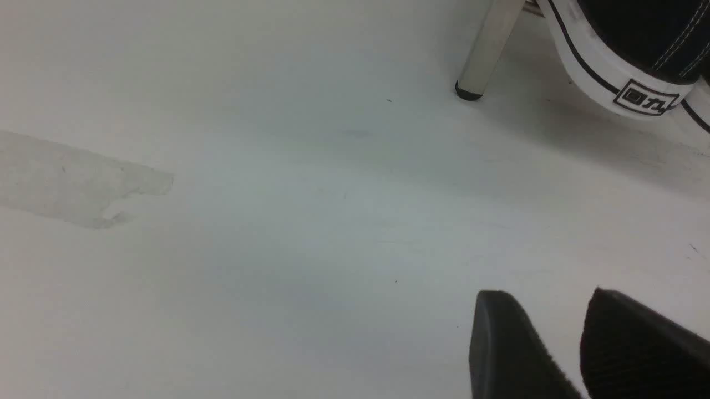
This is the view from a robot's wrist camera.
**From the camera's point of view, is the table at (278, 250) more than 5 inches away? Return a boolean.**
True

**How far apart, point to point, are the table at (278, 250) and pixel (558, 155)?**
Around 8.9 inches.

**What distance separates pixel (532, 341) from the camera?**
Around 3.7 inches.

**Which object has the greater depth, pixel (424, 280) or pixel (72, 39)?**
Pixel (72, 39).

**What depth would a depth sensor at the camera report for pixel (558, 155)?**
Around 14.4 inches.

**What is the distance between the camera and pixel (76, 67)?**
Around 12.2 inches.

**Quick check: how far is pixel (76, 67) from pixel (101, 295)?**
Around 6.6 inches.

